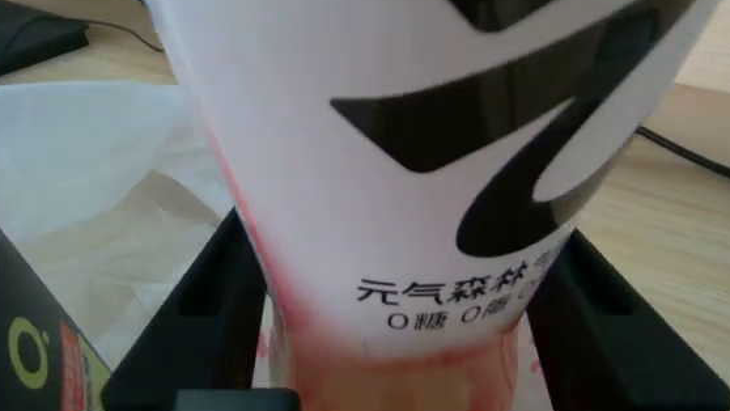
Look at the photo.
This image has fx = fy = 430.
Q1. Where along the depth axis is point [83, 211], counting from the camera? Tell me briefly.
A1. That's 19.3cm.

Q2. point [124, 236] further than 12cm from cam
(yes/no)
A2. yes

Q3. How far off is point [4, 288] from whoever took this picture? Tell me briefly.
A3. Roughly 8.9cm.

